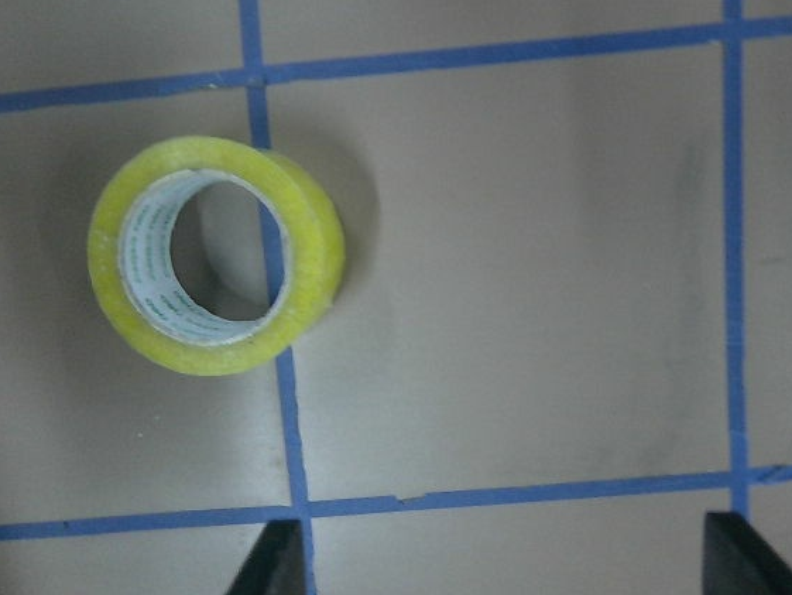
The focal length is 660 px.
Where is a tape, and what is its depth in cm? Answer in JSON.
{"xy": [141, 296], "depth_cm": 31.0}
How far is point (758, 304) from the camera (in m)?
0.34
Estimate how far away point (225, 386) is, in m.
0.36
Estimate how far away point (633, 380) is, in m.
0.35
